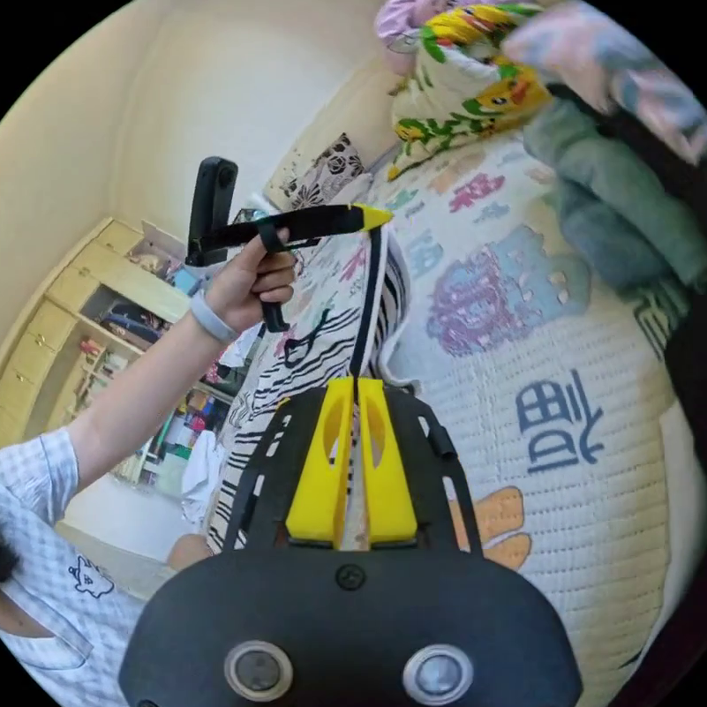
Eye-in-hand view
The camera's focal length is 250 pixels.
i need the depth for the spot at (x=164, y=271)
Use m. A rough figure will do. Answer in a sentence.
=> The spot at (x=164, y=271) has a depth from the camera of 2.45 m.
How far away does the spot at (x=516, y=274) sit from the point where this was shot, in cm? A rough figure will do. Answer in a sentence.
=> The estimated depth of the spot at (x=516, y=274) from the camera is 23 cm.
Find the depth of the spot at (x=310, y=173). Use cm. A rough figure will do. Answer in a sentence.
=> Relative to the camera, the spot at (x=310, y=173) sits at a depth of 149 cm.
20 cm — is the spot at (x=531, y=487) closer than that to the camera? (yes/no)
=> yes
